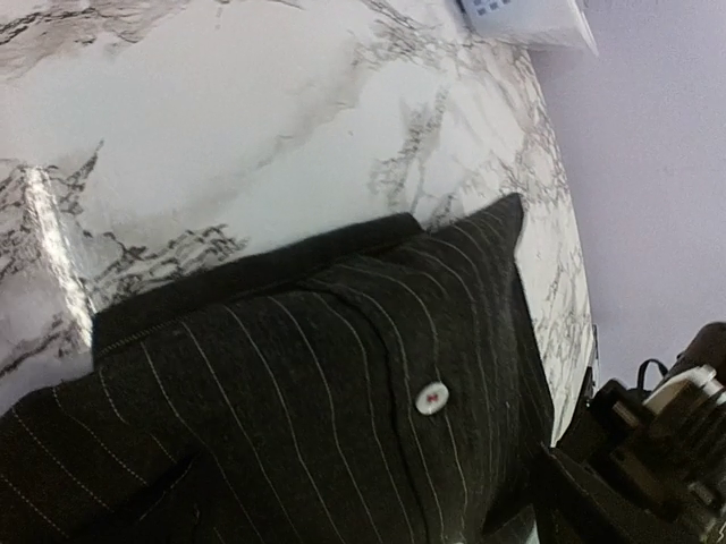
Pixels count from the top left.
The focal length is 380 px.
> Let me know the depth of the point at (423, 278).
13.8 centimetres
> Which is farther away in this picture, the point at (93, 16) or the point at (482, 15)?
The point at (482, 15)
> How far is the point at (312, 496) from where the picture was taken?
10.0 centimetres
